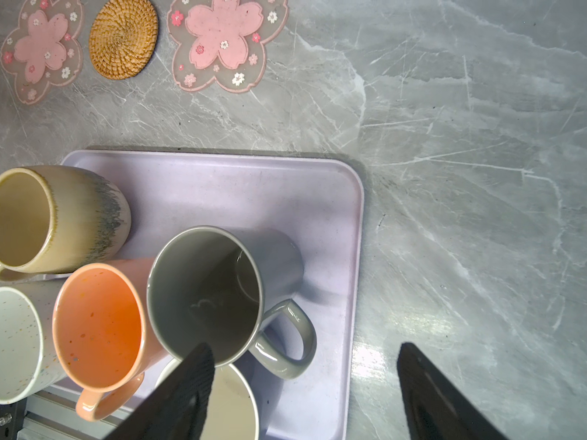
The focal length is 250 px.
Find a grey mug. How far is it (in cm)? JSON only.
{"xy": [226, 277], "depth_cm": 24.4}
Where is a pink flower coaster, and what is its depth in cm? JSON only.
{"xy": [221, 31], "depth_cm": 29.3}
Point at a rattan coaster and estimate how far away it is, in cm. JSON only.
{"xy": [125, 26], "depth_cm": 32.0}
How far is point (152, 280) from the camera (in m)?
0.159
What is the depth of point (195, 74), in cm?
29.8
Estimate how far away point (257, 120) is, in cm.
27.8
